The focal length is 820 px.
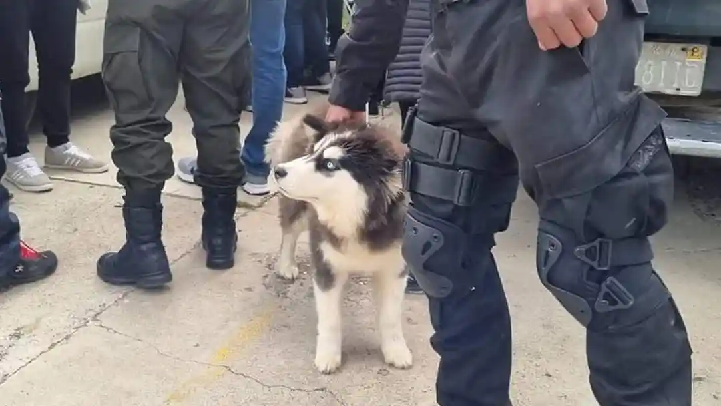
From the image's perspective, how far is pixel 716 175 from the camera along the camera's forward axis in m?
4.47

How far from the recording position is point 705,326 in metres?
2.79

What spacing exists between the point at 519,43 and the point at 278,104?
258 centimetres

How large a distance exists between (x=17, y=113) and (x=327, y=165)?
2.21 metres

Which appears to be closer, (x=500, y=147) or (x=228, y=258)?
(x=500, y=147)

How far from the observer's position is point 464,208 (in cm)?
169

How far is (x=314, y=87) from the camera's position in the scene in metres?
6.41

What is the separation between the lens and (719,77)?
129 inches

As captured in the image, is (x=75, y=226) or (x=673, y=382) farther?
(x=75, y=226)

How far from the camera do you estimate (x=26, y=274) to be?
3000 millimetres

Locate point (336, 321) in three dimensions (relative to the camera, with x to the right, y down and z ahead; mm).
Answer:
(-74, 371, 2576)

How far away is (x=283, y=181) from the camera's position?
94.3 inches

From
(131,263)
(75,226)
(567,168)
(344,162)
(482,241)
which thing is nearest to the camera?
(567,168)

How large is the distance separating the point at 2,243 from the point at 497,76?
209 centimetres

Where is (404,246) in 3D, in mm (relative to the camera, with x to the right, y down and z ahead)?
(95, 92, 1767)

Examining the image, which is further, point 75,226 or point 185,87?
point 75,226

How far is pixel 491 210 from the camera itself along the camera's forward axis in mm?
1750

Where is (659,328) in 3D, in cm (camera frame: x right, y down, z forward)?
(55, 23, 150)

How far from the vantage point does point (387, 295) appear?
2605mm

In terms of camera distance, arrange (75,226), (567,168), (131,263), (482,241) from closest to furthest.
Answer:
(567,168) → (482,241) → (131,263) → (75,226)

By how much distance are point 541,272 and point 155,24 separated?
1749 millimetres

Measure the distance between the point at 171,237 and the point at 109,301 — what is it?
0.64 metres

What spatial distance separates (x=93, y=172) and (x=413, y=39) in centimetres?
225
